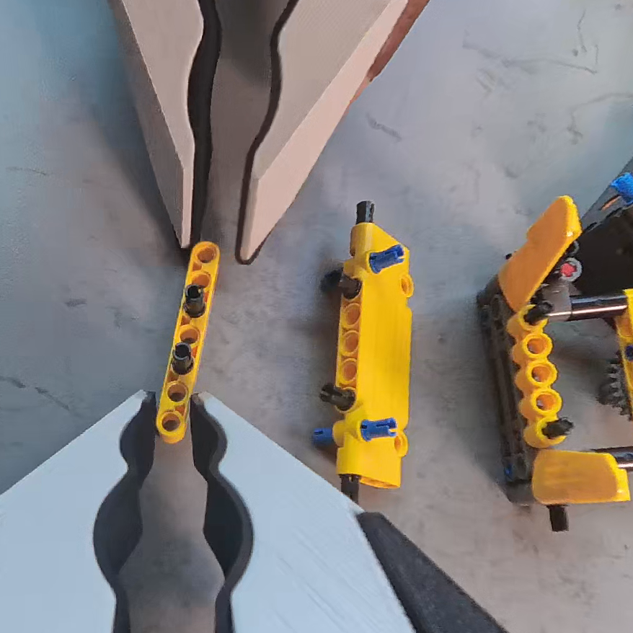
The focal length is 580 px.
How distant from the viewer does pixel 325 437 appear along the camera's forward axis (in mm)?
163

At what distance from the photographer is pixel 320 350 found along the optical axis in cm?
17.9

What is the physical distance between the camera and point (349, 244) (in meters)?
0.184

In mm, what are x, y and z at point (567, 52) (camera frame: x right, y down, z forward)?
(85, -90, 273)

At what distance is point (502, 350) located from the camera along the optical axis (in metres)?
0.195

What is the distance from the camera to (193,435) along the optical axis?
0.427 ft

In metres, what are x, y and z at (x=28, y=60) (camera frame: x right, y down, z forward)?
(-0.083, -0.070, 0.172)

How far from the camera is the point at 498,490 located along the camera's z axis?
0.619 feet

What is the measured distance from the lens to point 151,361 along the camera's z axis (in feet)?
0.507

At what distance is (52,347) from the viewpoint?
0.143 meters

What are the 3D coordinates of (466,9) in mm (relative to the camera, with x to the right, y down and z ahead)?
(47, -102, 257)

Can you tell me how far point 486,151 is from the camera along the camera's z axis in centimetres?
23.7
